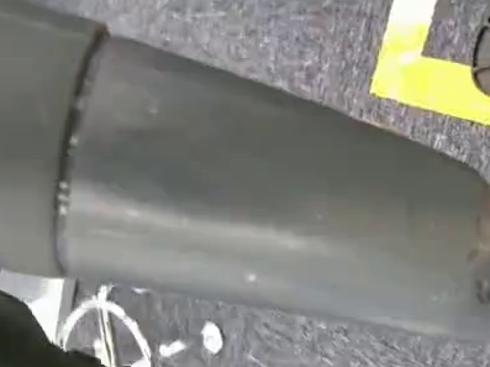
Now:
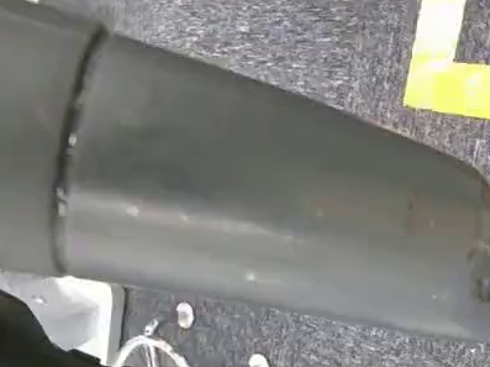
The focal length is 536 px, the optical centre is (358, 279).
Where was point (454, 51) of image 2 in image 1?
[423, 45]
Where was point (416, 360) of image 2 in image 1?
[364, 341]
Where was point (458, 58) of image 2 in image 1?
[426, 53]
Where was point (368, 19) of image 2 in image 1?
[342, 2]
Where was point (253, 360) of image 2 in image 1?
[207, 330]
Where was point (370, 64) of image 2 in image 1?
[341, 48]
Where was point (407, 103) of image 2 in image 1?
[374, 91]
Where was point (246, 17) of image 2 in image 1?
out of view
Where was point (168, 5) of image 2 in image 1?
out of view
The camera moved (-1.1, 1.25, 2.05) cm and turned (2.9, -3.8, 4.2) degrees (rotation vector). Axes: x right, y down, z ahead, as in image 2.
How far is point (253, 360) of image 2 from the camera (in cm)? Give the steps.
Same point in image 1: (207, 330)
Lens distortion: small
Without the rotation = (207, 330) rotated by (-2.9, 3.8, -4.2) degrees = (249, 366)
Disparity in y = 366 − 360 = 6 px, too small to triangulate
Estimated depth ≈ 83.8 cm
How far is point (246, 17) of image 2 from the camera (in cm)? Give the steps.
Same point in image 1: out of view, so can't triangulate
Estimated depth ≈ 76.1 cm
